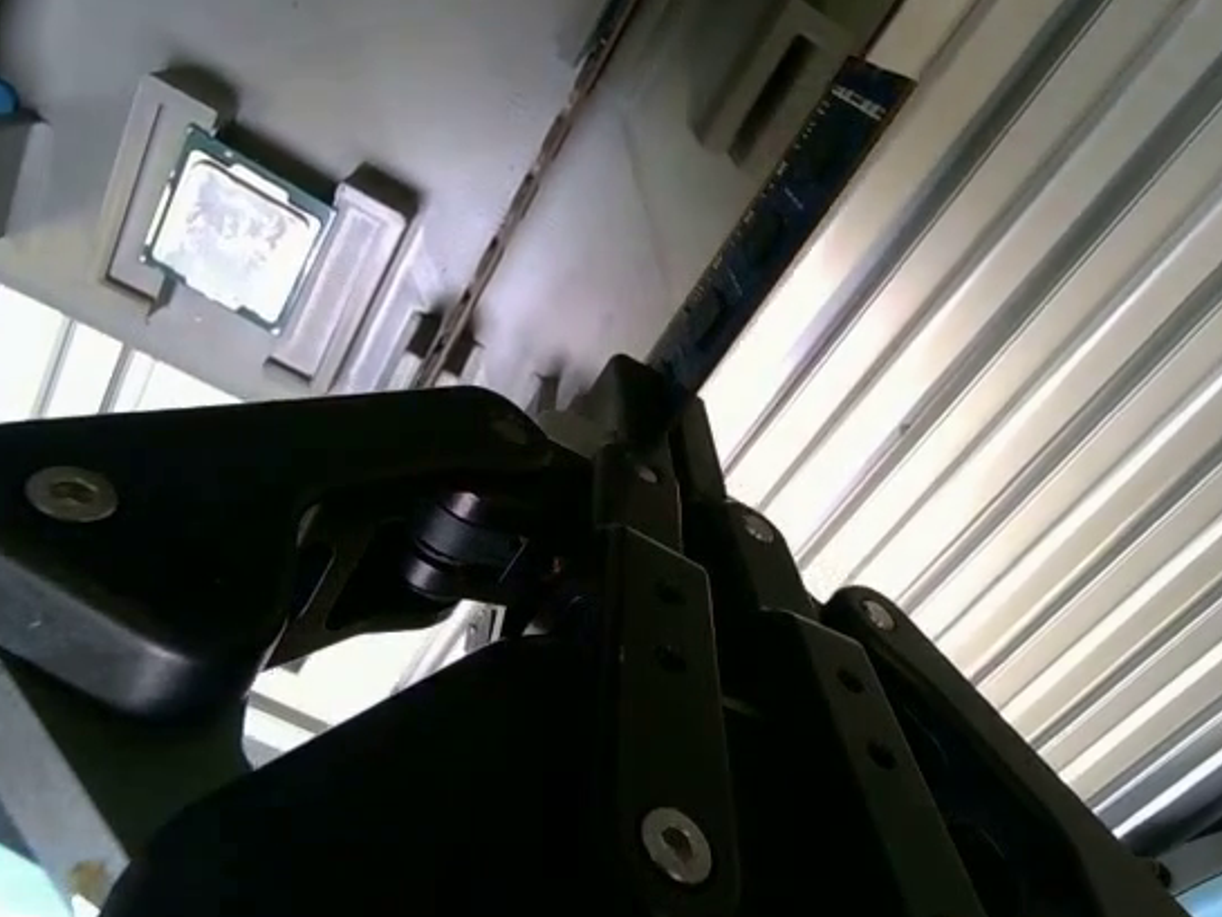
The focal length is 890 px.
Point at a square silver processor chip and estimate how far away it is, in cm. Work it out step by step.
Pixel: (234, 229)
Edges: (167, 195), (309, 266)
Size in the image = sqrt((309 - 167)^2 + (266 - 195)^2) = 159 px
Actual size ≈ 3.6 cm
Distance = focal length * actual size / size in the image = 890 * 3.6 / 159 = 20.2 cm
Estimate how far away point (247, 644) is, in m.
0.070
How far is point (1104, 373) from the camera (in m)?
0.244
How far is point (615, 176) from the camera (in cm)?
21.3
